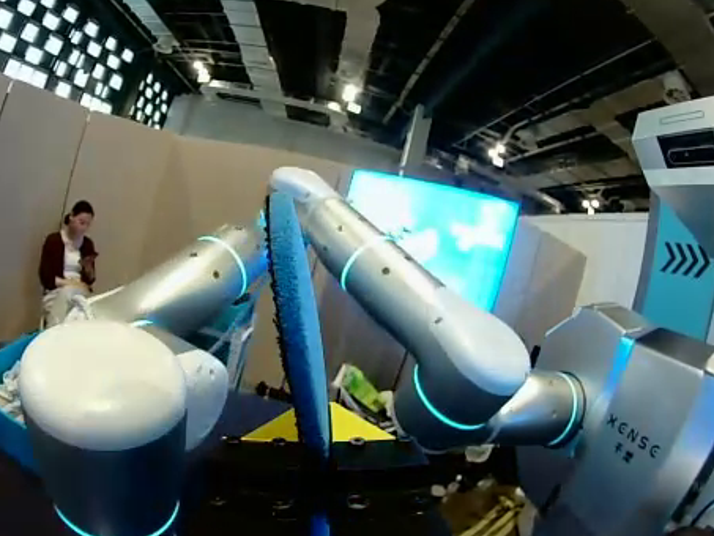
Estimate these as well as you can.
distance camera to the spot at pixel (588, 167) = 5233mm
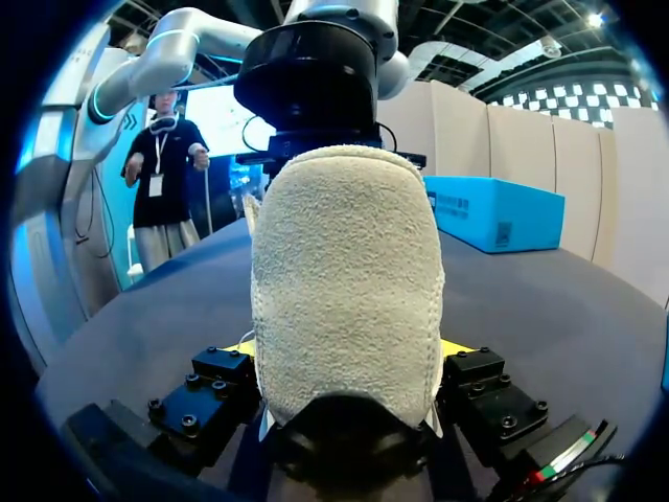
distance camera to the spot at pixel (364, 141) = 129mm
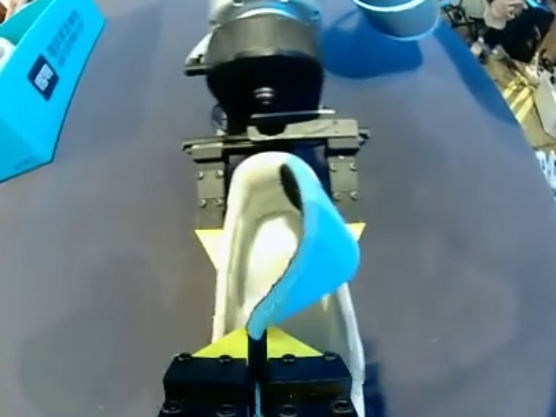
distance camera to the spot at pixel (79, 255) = 250mm
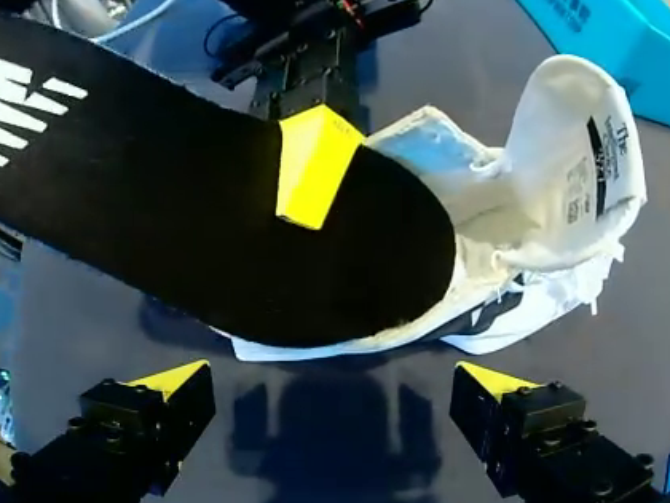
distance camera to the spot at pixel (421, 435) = 189mm
